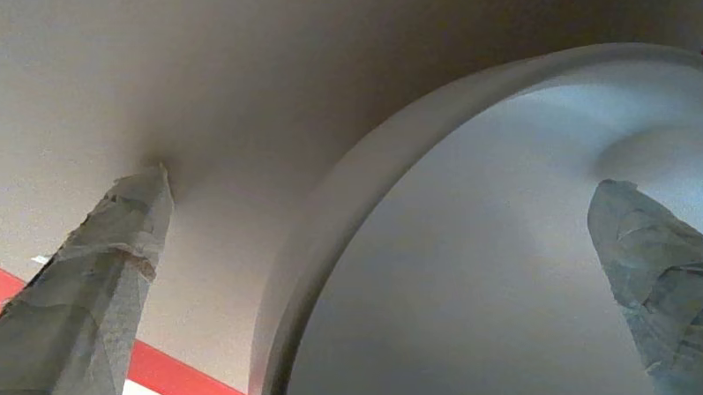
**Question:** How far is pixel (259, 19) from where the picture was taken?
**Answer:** 12.3 cm, roughly.

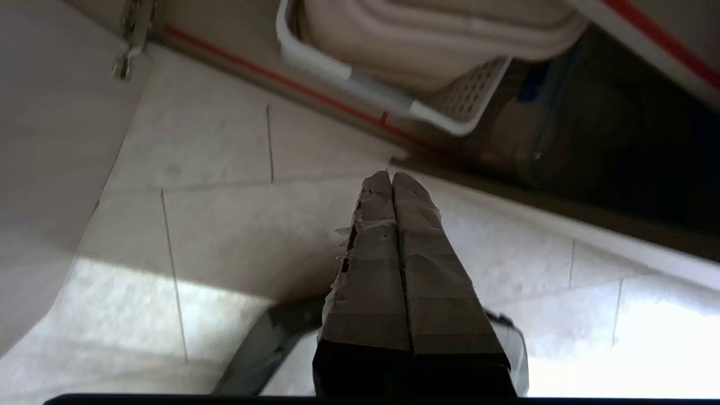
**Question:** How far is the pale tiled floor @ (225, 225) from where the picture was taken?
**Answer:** 65.5 cm, roughly.

